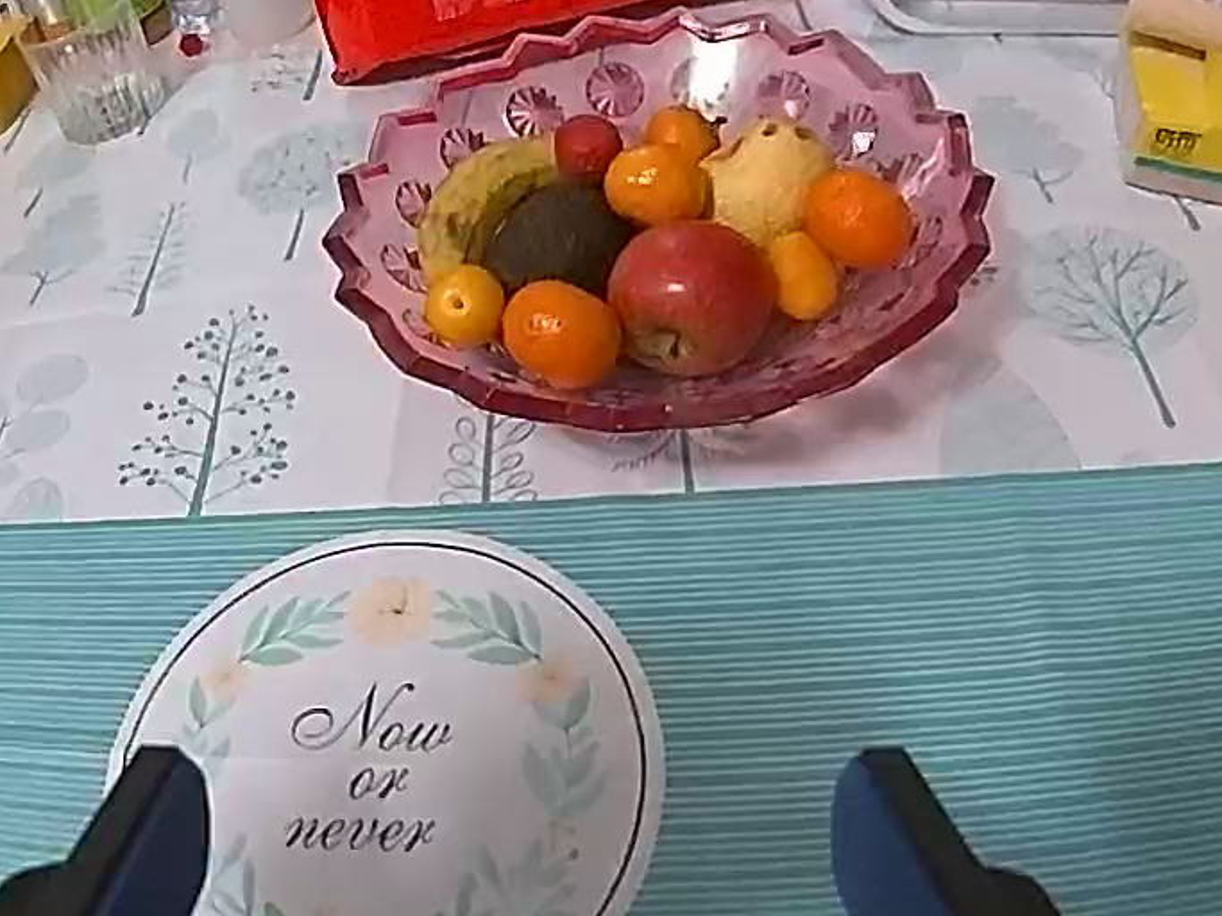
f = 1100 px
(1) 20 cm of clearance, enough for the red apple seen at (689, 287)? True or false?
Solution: True
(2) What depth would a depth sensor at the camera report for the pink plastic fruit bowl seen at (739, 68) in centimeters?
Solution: ~51.3 cm
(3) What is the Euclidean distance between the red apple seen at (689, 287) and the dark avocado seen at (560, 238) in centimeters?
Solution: ~6.6 cm
